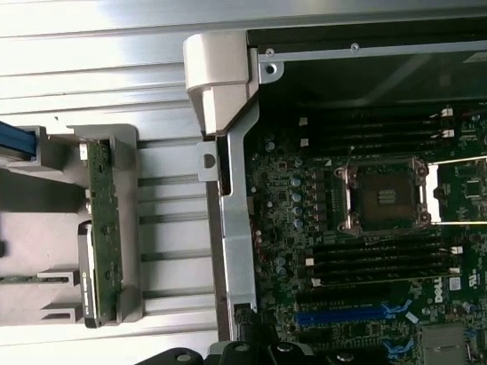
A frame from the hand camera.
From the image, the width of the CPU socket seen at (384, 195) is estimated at 8.3 centimeters.
